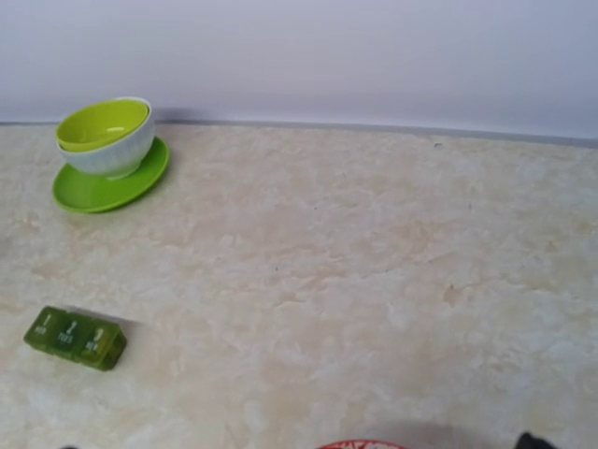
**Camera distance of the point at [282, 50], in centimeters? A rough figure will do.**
The point at [282, 50] sits about 57 cm away.

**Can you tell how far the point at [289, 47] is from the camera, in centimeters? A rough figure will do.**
Around 56 cm.

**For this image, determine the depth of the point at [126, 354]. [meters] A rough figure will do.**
It's roughly 0.38 m from the lens.

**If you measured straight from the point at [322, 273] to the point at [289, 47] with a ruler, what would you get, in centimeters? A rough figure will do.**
Approximately 30 cm.

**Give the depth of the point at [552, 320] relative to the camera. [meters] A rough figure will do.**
It's about 0.36 m away.

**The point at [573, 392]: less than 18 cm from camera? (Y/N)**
N

